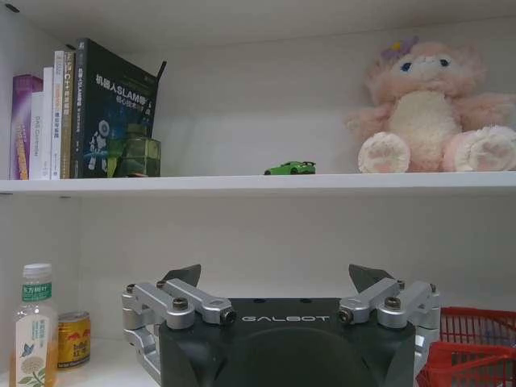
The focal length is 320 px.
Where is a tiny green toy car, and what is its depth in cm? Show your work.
Location: (293, 167)
Endpoints: (271, 168), (314, 168)
Span in the image = 314 − 271 = 43 px
Real span ≈ 6.6 cm
Distance from the camera = focal length × real span / span in the image = 320 × 6.6 / 43 = 49.1 cm
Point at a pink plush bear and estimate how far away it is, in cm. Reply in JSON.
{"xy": [425, 125], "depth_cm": 48.6}
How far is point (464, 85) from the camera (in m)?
0.512
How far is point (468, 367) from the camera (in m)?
0.418
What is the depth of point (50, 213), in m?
0.671
